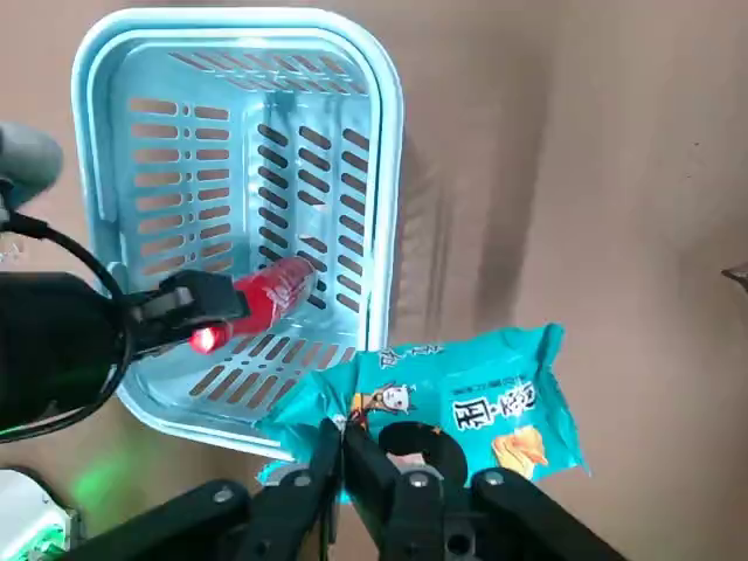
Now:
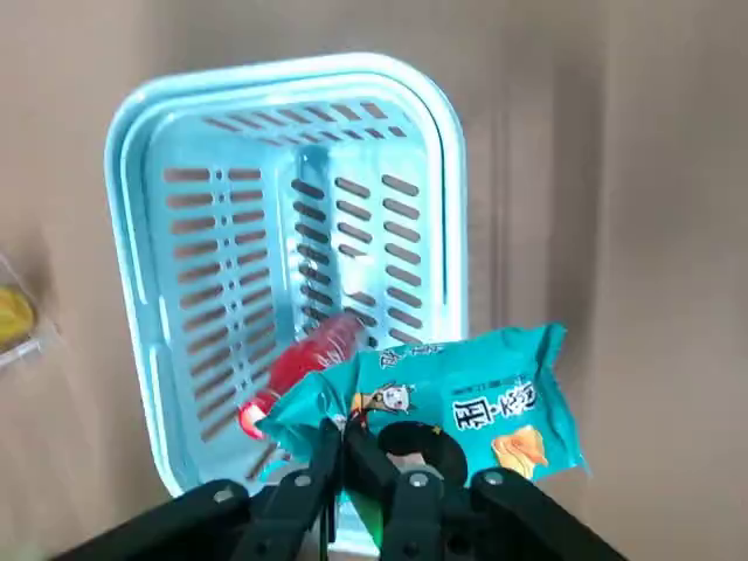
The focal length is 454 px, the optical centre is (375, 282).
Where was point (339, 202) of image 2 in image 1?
[301, 151]
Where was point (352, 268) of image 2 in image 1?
[308, 214]
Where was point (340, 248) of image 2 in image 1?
[299, 194]
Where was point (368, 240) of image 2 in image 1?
[326, 189]
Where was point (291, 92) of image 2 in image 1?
[255, 39]
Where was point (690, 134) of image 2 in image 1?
[621, 124]
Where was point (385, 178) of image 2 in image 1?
[346, 132]
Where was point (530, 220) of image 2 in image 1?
[474, 187]
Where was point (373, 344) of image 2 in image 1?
[321, 287]
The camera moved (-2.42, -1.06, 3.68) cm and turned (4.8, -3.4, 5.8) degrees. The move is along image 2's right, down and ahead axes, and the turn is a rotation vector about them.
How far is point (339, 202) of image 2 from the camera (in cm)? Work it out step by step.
In image 1: (301, 151)
Lens distortion: small
Without the rotation = (301, 151) rotated by (-4.8, 3.4, -5.8) degrees = (319, 199)
Shift in x = 319 − 339 = -20 px
Pixels from centre = 319 − 375 = -56 px
Depth = (focal length × move right − pixels from centre × move ahead) ÷ shift = (454 × (-2.42) − (-56) × 3.68) ÷ (-20) = (-1098.68 − (-206.08)) ÷ (-20) = -892.6 ÷ (-20) = 44.6 cm
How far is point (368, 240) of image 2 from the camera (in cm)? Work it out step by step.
In image 1: (326, 189)
Lens distortion: small
Without the rotation = (326, 189) rotated by (-4.8, 3.4, -5.8) degrees = (346, 232)
Shift in x = 346 − 368 = -22 px
Pixels from centre = 346 − 375 = -29 px
Depth = (focal length × move right − pixels from centre × move ahead) ÷ shift = (454 × (-2.42) − (-29) × 3.68) ÷ (-22) = (-1098.68 − (-106.72)) ÷ (-22) = -991.96 ÷ (-22) = 45.1 cm
